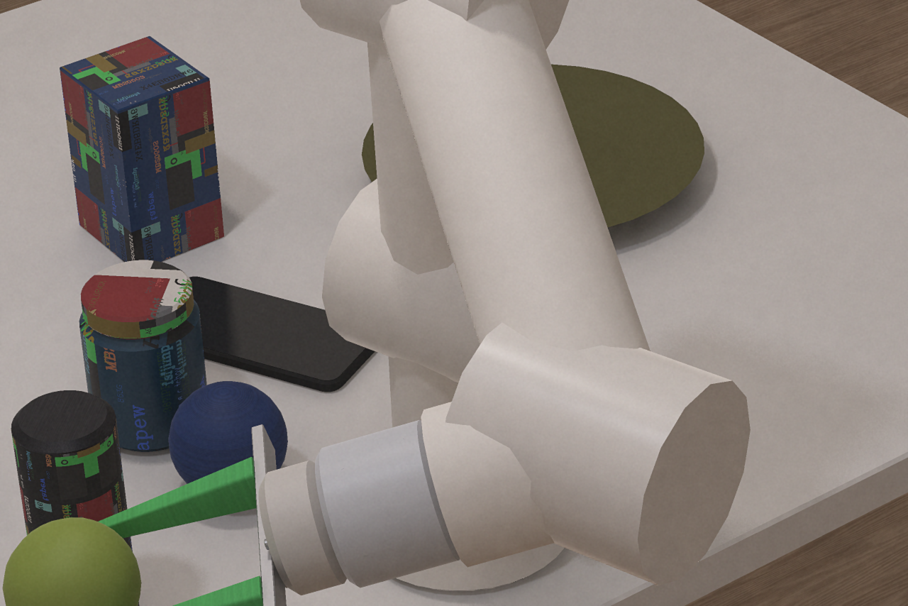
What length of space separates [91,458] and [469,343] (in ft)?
0.653

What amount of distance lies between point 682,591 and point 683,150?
0.417 m

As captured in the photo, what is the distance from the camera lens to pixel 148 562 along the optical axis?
150.9 centimetres

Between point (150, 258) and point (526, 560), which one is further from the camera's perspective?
point (150, 258)

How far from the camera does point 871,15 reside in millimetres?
3737

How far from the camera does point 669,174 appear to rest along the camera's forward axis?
180.6 cm

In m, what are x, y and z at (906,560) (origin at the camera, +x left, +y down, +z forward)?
(-0.454, 0.258, 2.761)

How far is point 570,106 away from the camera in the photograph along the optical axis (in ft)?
6.227

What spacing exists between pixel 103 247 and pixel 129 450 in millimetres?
226

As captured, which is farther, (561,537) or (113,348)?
(113,348)

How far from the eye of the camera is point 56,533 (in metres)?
1.227

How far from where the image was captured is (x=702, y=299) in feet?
5.606

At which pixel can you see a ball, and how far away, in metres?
(223, 428), 1.512 metres

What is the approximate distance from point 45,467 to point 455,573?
231 millimetres

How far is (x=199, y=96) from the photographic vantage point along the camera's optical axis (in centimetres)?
172.4

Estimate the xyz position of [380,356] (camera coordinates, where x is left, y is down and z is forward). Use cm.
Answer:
(4.5, 3.2, 166.8)

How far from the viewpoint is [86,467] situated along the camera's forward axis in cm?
138.6

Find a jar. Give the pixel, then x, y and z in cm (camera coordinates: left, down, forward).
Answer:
(142, 347), at (17.6, 2.5, 154.9)

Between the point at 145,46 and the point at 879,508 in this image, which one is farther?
the point at 879,508
